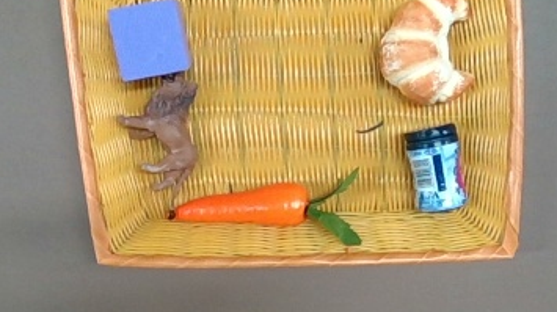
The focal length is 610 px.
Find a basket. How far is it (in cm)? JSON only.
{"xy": [286, 14], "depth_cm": 57.6}
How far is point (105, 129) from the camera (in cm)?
56.3
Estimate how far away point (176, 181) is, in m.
0.604
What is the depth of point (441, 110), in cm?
58.6
